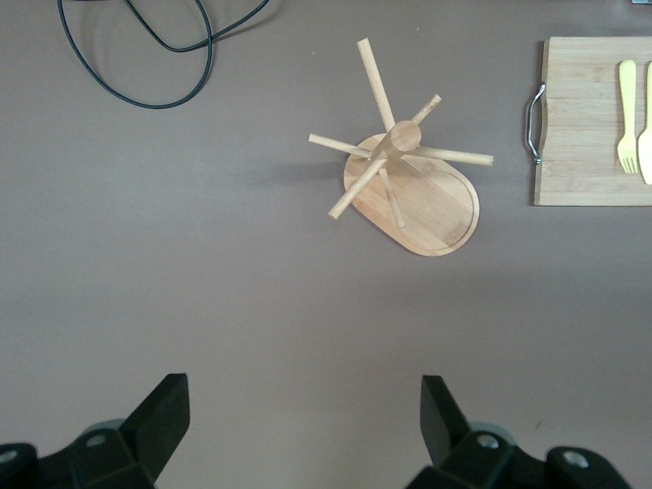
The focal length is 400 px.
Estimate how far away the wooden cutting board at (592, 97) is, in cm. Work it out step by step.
Actual size: about 23.7 cm
Edges: (592, 38), (592, 205)
Size in pixels = 205 - 38 = 167 px
Depth = focal length * actual size / size in pixels = 400 * 23.7 / 167 = 56.8 cm
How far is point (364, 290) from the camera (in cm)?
61.7
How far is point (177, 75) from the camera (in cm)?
58.0
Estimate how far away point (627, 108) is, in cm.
56.1
